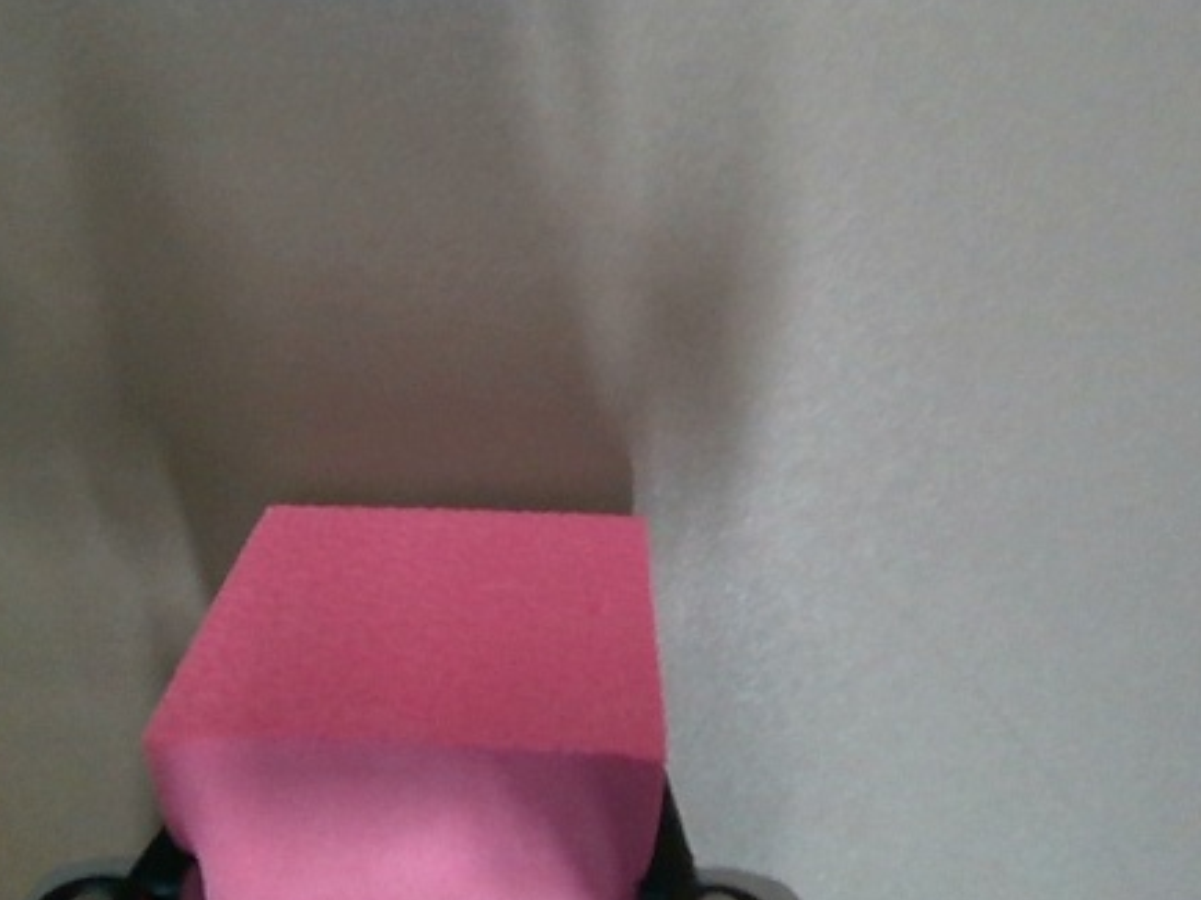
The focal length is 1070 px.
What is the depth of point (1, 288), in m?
0.164
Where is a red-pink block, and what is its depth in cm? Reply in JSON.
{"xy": [404, 744], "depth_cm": 11.6}
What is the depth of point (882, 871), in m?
0.200
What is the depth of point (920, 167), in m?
0.151
